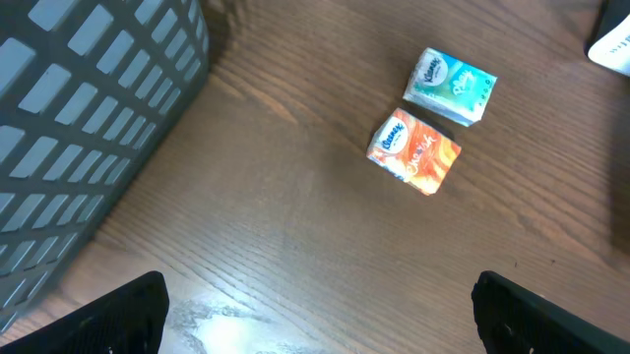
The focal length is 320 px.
If the photo is cropped starting at the lower edge, would the small teal-green packet at (449, 88) be removed before the orange pack?
No.
Pushing a blind up over this picture from the bottom, which disappears first: the small teal-green packet at (449, 88) or the orange pack?
The orange pack.
